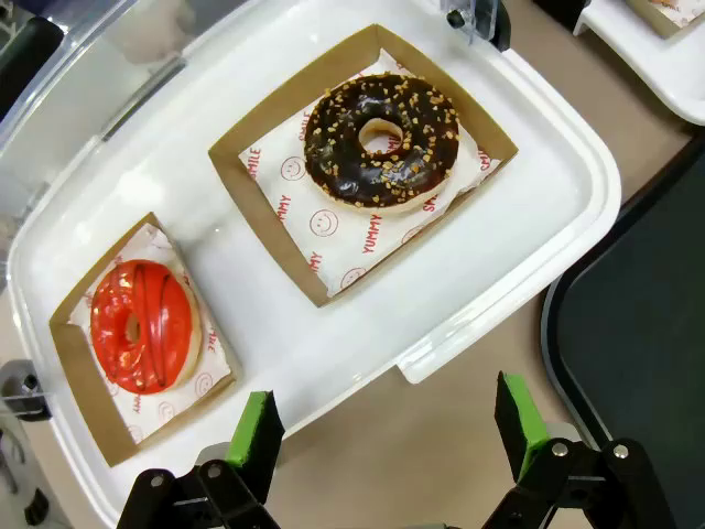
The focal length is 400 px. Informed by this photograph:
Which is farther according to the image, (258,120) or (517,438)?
(258,120)

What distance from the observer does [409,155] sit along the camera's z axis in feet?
0.689

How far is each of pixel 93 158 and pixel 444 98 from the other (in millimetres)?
296

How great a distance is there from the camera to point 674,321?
7.92 inches

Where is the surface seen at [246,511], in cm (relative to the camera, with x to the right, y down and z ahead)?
(-2.4, 5.5, 7.7)

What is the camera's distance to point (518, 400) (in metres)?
0.112

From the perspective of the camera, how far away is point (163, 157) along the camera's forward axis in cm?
29.0

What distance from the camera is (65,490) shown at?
27.6cm

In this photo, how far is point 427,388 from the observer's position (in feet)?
0.757

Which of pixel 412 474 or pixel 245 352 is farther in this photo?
pixel 245 352

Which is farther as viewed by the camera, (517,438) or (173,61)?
(173,61)

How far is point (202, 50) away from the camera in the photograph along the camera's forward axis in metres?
0.281

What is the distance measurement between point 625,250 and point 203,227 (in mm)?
288

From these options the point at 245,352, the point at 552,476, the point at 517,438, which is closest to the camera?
the point at 552,476

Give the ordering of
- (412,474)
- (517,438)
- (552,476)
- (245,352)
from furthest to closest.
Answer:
(245,352), (412,474), (517,438), (552,476)

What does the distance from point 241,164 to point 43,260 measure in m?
0.241

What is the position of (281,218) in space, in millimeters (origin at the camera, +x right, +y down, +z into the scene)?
(-46, -34, 256)

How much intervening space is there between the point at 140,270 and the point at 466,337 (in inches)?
8.08

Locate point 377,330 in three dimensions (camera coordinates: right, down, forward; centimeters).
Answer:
(1.5, 3.6, 23.7)

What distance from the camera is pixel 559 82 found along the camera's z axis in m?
0.237

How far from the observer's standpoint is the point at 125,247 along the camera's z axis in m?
0.258

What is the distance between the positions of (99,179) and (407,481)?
34.6cm

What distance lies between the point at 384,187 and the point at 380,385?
4.60 inches
